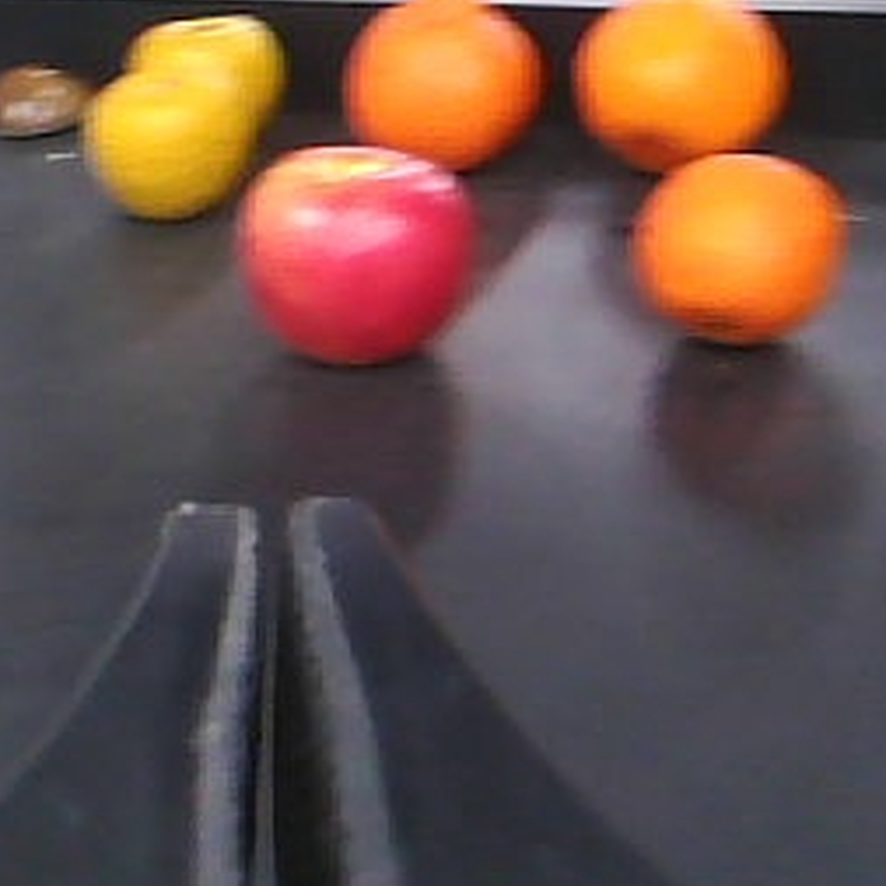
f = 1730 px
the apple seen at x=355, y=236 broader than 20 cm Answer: nope
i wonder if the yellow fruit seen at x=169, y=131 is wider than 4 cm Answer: yep
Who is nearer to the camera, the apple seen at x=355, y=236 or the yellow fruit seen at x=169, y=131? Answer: the apple
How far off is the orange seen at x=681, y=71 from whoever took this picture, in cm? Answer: 82.5 cm
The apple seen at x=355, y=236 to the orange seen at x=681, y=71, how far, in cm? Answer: 23.1 cm
